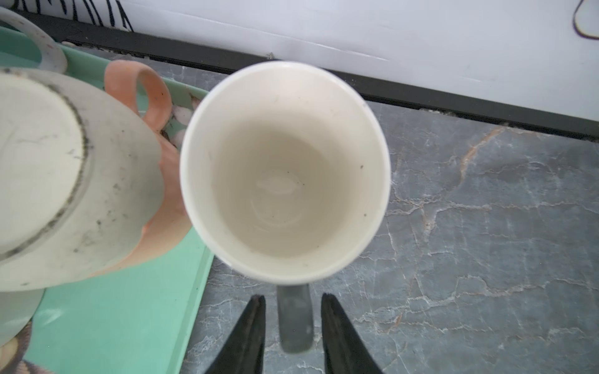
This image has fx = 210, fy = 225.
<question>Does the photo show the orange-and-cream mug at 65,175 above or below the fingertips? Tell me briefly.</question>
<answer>In the photo, the orange-and-cream mug at 65,175 is above the fingertips.</answer>
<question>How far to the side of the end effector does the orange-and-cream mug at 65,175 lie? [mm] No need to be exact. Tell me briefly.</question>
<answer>From here, 82 mm left.</answer>
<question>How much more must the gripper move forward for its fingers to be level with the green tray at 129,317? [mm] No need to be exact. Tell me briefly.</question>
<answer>Around 31 mm to go.</answer>
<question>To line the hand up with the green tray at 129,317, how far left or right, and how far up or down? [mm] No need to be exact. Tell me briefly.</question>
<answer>It needs 117 mm left and 57 mm down.</answer>
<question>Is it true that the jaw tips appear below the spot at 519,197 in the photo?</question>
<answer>Yes.</answer>
